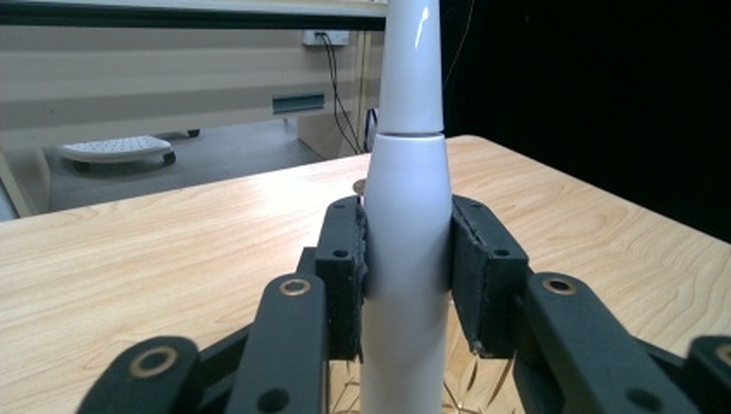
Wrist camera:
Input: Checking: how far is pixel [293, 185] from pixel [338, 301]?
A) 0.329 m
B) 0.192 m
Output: A) 0.329 m
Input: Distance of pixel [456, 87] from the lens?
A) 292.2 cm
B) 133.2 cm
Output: B) 133.2 cm
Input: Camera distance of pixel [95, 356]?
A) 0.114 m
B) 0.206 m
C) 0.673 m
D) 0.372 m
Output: B) 0.206 m
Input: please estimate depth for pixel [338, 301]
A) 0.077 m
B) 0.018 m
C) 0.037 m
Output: A) 0.077 m
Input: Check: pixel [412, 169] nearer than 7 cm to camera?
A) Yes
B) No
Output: B) No
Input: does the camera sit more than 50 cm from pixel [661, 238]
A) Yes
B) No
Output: B) No
